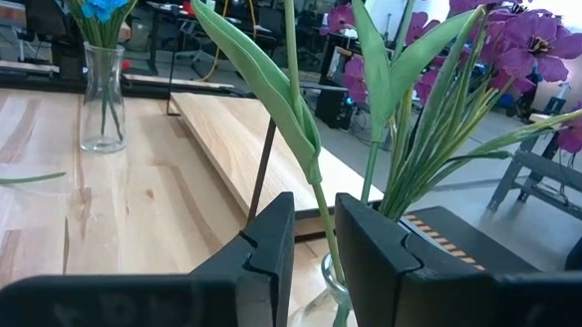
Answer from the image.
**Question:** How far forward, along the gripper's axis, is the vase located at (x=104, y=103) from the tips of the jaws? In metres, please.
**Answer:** 0.314 metres more.

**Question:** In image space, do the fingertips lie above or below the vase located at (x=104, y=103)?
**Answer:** In the photo, the fingertips are below the vase located at (x=104, y=103).

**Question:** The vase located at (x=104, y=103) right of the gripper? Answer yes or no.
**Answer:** no

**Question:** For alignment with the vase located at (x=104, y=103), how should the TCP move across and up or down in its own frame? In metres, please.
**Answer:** Move the gripper 0.253 metres to the left and 0.029 metres down.

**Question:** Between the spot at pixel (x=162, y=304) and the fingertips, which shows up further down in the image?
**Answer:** In the image, the spot at pixel (x=162, y=304) appears further down.

